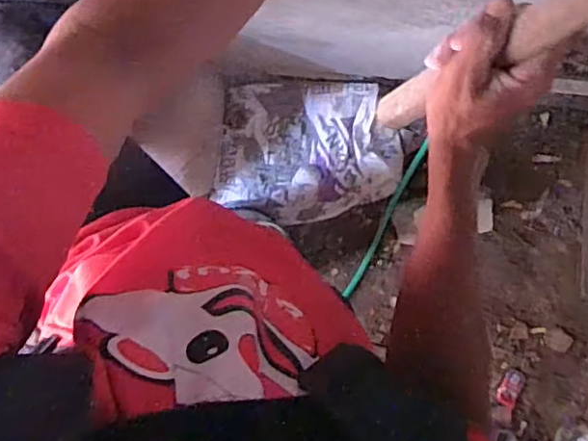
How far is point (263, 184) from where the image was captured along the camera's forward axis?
72.03 inches

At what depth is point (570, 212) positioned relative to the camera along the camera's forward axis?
6.170 feet

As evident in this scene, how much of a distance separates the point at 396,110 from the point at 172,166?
3.456ft

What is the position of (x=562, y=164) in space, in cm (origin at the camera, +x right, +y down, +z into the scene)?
(87.3, -18.9, 184.8)

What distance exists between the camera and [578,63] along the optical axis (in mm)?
1871

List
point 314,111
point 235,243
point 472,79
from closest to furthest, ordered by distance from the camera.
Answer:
point 472,79 → point 235,243 → point 314,111

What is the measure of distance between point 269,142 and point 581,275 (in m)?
1.100

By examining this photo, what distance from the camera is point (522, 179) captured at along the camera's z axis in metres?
1.794

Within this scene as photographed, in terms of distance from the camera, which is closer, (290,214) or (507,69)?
(507,69)

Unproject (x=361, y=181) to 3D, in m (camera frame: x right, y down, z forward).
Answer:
(0.220, -0.132, 1.847)

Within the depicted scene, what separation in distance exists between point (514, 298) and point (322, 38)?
1.075 metres

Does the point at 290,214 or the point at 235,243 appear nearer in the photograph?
the point at 235,243

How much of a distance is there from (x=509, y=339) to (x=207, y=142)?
1137mm

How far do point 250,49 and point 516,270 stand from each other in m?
1.080

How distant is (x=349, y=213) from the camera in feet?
6.139

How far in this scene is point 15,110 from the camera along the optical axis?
27.0cm

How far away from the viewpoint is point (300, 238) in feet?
5.991

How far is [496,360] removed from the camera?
6.224 ft

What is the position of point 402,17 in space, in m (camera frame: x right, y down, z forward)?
(0.222, -0.416, 1.132)

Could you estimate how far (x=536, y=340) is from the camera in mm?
1909

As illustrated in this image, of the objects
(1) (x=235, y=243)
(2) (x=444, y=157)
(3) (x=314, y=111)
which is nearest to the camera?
(2) (x=444, y=157)

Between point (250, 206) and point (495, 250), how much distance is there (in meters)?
0.786
